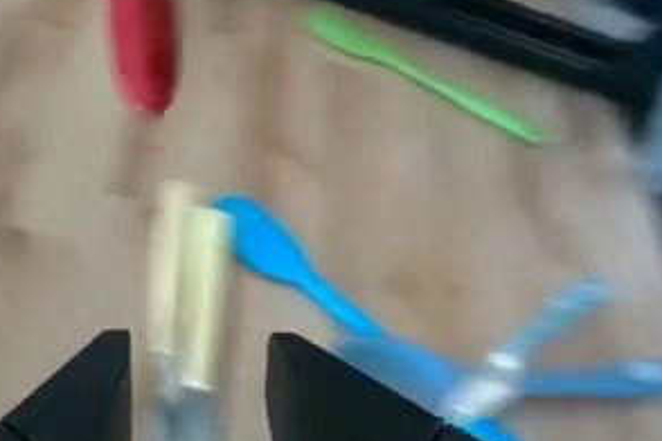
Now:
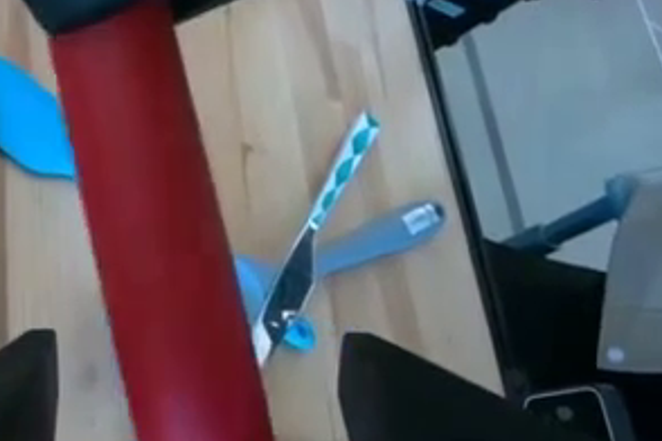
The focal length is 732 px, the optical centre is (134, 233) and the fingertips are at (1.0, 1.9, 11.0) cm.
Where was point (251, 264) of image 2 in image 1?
[438, 359]
